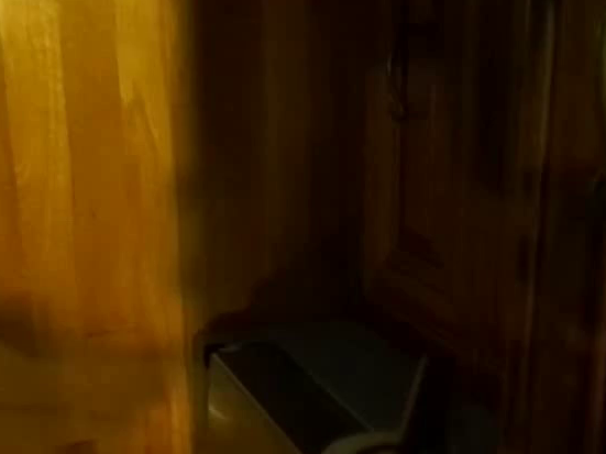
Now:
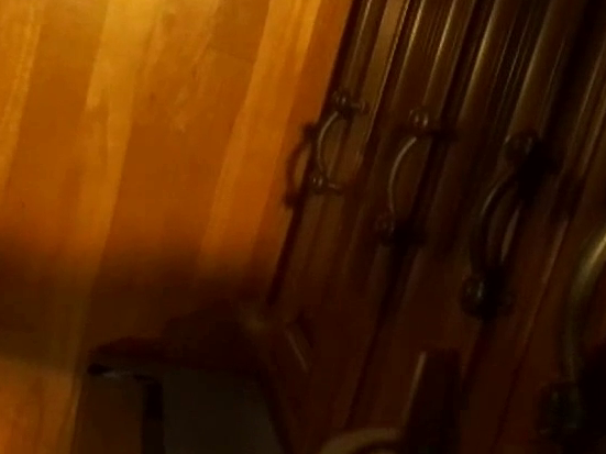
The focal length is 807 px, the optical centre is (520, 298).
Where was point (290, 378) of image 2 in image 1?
[419, 299]
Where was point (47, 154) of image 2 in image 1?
[101, 159]
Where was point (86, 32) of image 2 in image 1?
[100, 27]
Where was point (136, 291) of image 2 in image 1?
[218, 268]
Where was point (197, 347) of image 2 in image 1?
[288, 304]
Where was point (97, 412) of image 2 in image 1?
[252, 381]
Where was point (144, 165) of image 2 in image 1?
[191, 145]
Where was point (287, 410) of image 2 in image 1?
[426, 328]
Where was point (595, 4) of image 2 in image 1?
out of view
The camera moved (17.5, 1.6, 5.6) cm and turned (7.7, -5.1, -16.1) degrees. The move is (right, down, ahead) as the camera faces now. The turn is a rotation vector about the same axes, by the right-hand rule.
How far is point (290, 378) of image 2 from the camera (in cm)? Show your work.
In image 1: (419, 299)
Lens distortion: small
With the camera's turn undone = (419, 299) rotated by (-7.7, 5.1, 16.1) degrees = (479, 388)
Shift in x = 479 − 290 = 189 px
Pixels from centre = 479 − 520 = -41 px
Depth = (focal length × move right − pixels from centre × move ahead) ÷ shift = (807 × 17.5 − (-41) × 5.6) ÷ 189 = (14122.5 − (-229.6)) ÷ 189 = 14352.1 ÷ 189 = 75.9 cm
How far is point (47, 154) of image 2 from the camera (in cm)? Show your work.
In image 1: (101, 159)
Lens distortion: small
With the camera's turn undone = (101, 159) rotated by (-7.7, 5.1, 16.1) degrees = (232, 177)
Shift in x = 232 − 47 = 185 px
Pixels from centre = 232 − 520 = -288 px
Depth = (focal length × move right − pixels from centre × move ahead) ÷ shift = (807 × 17.5 − (-288) × 5.6) ÷ 185 = (14122.5 − (-1612.8)) ÷ 185 = 15735.3 ÷ 185 = 85.1 cm
